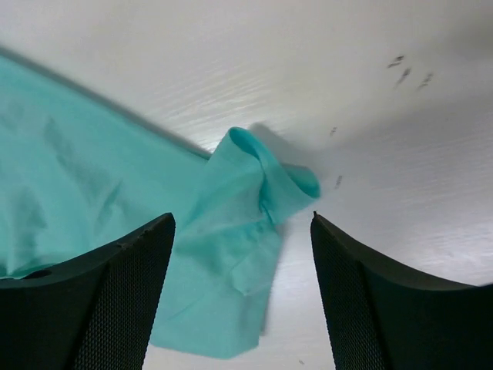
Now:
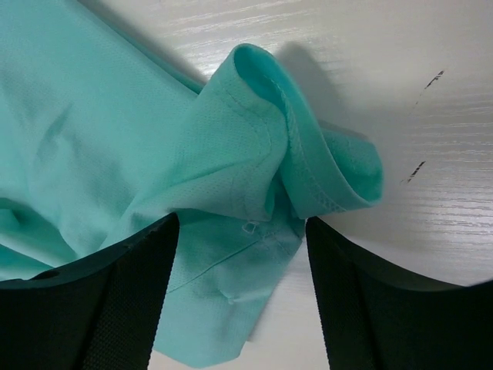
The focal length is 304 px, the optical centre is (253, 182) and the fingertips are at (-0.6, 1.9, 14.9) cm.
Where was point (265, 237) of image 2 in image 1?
[259, 242]
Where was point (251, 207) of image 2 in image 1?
[248, 223]
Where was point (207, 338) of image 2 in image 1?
[231, 331]
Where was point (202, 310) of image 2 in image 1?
[226, 305]
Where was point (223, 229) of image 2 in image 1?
[234, 240]
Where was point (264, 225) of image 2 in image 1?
[257, 234]
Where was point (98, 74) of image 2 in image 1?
[140, 158]
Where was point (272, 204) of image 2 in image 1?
[260, 218]
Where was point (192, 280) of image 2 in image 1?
[217, 284]
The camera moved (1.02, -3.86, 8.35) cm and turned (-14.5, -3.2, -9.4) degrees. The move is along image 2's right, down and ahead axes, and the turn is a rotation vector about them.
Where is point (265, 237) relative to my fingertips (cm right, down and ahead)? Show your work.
In image 1: (259, 242)
Lens distortion: small
With the camera's turn undone = (259, 242) rotated by (14.5, 3.2, 9.4) degrees = (272, 166)
Disparity in y = 166 - 237 = -71 px
Pixels from centre = 166 - 182 = -16 px
Depth = (focal length · move down - pixels from centre · move ahead) / disparity = (304 · (-3.86) - (-16) · 8.35) / (-71) = (-1173.44 - (-133.6)) / (-71) = -1039.84 / (-71) = 14.6 cm
Right of the camera = (x - centre x) · depth / focal length = (265 - 253) · 14.6 / 304 = 0.6 cm
Down from the camera = (y - centre y) · depth / focal length = (237 - 182) · 14.6 / 304 = 2.6 cm
Offset = (right, down, depth) - fingertips = (0.6, 2.6, 14.6) - (-0.6, 1.9, 14.9) = (1.2, 0.7, -0.3) cm
Would closing now pinch that exact spot? yes
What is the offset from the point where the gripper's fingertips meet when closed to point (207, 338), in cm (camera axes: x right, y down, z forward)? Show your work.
In image 1: (231, 331)
Lens distortion: small
With the camera's turn undone = (231, 331) rotated by (14.5, 3.2, 9.4) degrees = (233, 241)
Disparity in y = 241 - 338 = -97 px
Pixels from centre = 241 - 182 = 59 px
Depth = (focal length · move down - pixels from centre · move ahead) / disparity = (304 · (-3.86) - 59 · 8.35) / (-97) = (-1173.44 - 492.65) / (-97) = -1666.09 / (-97) = 17.2 cm
Right of the camera = (x - centre x) · depth / focal length = (207 - 253) · 17.2 / 304 = -2.6 cm
Down from the camera = (y - centre y) · depth / focal length = (338 - 182) · 17.2 / 304 = 8.8 cm
Offset = (right, down, depth) - fingertips = (-2.6, 8.8, 17.2) - (-0.6, 1.9, 14.9) = (-2.0, 6.9, 2.3) cm
Would closing now pinch that exact spot? no
